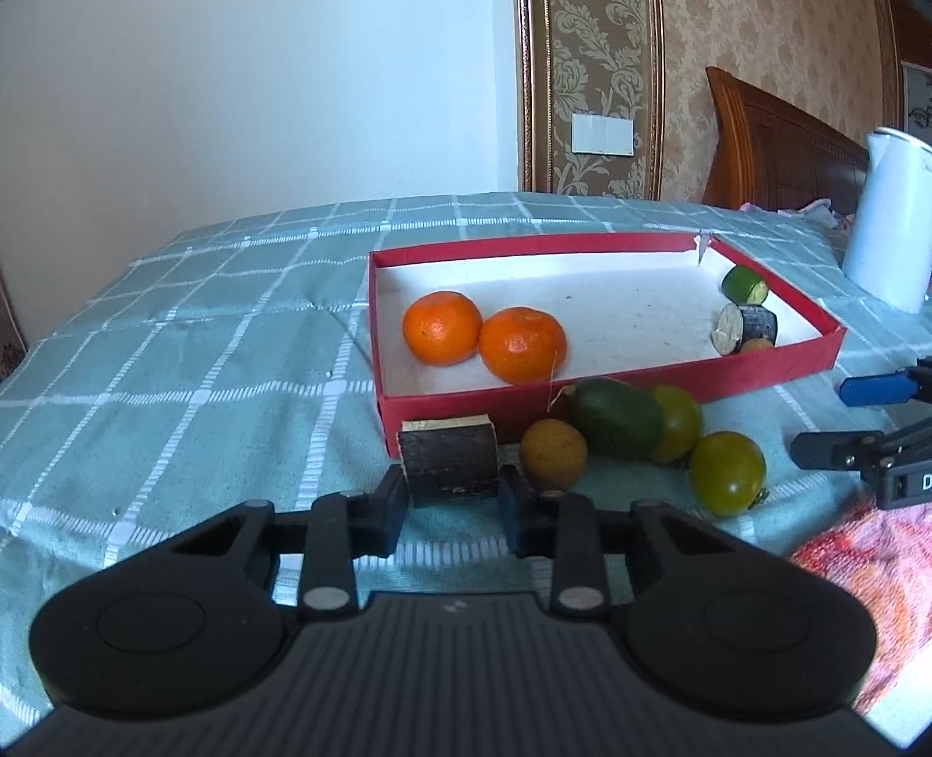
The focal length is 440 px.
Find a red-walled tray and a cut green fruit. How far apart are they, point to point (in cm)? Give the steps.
Red-walled tray: pixel (664, 277), depth: about 34.6 cm
Cut green fruit: pixel (619, 418), depth: about 15.5 cm
Gap in the image plane: about 15.9 cm
Depth gap = 34.6 - 15.5 = 19.1 cm
Straight-line distance = sqrt(gap in the image plane^2 + depth gap^2) = sqrt(15.9^2 + 19.1^2) = 24.9 cm
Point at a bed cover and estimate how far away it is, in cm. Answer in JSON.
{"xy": [211, 382], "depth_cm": 24.1}
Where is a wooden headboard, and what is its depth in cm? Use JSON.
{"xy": [778, 156], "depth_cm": 94.8}
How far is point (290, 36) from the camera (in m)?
0.605
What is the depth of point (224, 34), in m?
0.555
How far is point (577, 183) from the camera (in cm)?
87.0
